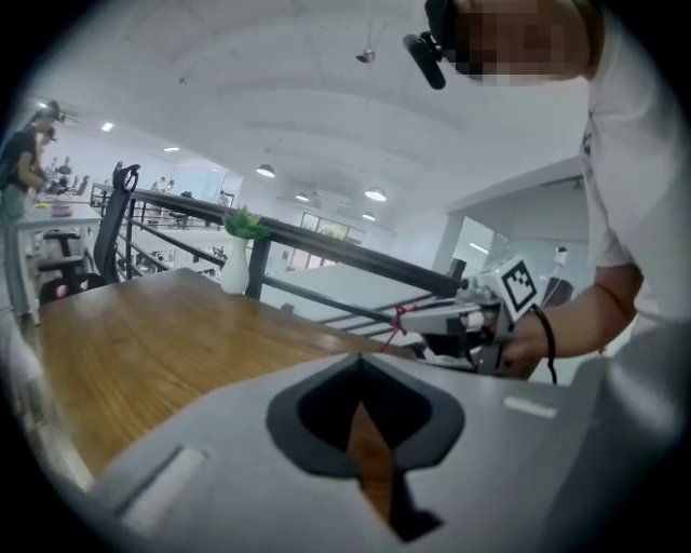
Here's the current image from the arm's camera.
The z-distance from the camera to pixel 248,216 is 0.48 metres.
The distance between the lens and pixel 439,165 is 3.07 metres.
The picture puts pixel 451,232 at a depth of 2.86 metres.
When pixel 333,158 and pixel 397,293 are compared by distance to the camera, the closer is pixel 397,293.
